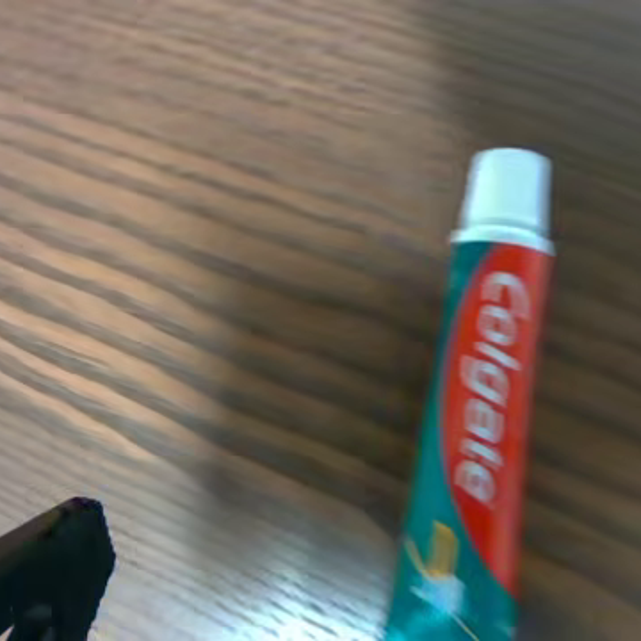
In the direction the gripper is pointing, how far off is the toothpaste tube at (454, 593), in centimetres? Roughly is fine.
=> 1 cm
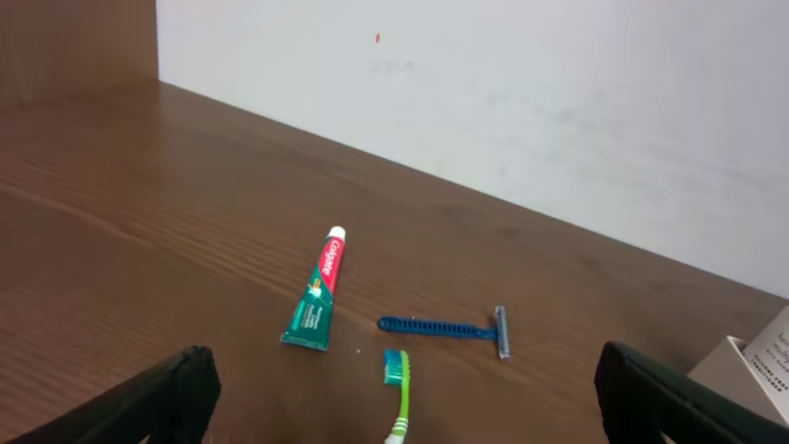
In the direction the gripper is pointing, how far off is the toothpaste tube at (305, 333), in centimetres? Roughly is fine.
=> 16 cm
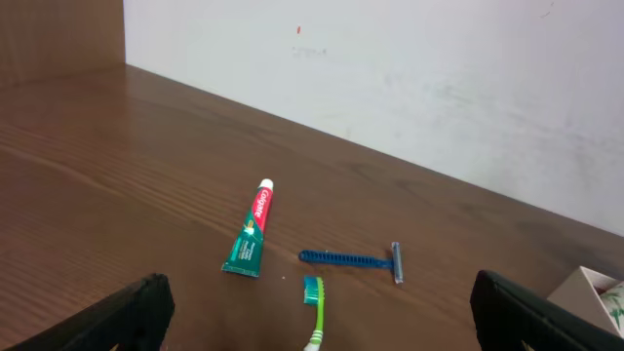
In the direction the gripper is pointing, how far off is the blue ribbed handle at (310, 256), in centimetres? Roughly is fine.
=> 19 cm
